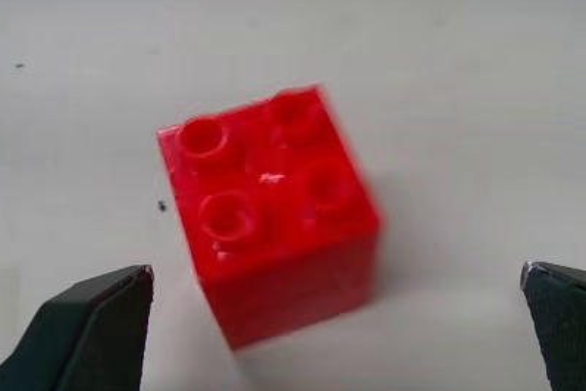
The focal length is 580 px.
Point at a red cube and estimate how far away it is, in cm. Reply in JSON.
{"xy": [268, 213], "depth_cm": 9.4}
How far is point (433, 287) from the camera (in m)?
0.118
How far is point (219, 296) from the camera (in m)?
0.097
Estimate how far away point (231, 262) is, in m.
0.092
